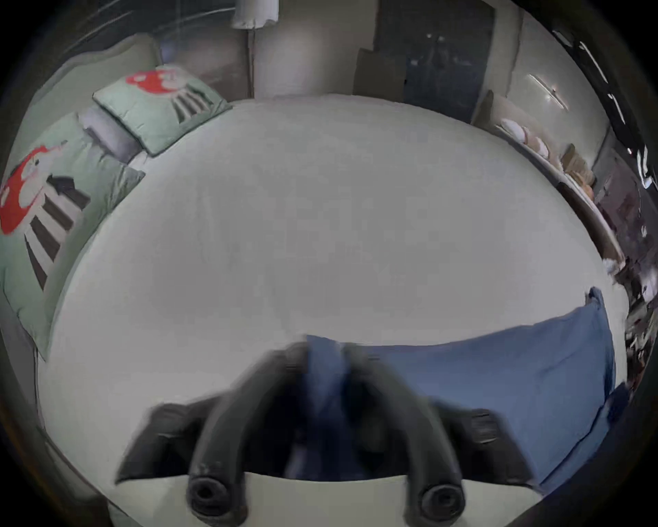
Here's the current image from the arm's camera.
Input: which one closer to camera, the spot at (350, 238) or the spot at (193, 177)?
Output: The spot at (350, 238)
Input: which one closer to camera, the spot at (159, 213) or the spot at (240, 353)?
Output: The spot at (240, 353)
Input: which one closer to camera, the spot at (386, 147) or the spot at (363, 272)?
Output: The spot at (363, 272)
